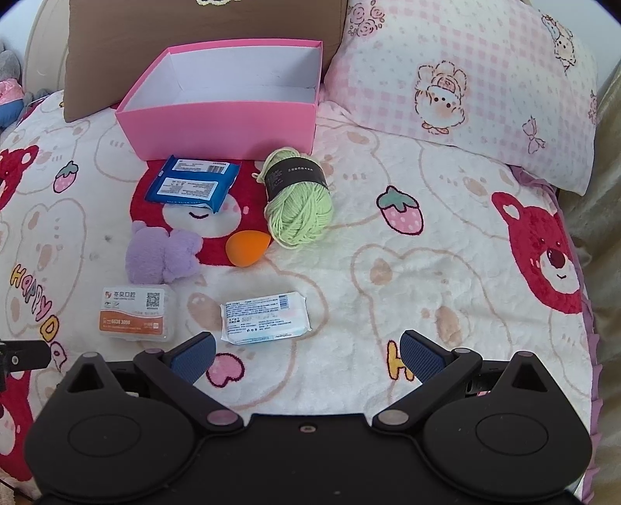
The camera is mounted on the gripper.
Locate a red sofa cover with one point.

no red sofa cover in this image

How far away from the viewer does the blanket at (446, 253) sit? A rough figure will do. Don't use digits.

thirty-four centimetres

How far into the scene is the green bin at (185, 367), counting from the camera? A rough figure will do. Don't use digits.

no green bin in view

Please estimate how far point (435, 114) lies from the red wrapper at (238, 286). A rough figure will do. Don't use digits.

not visible

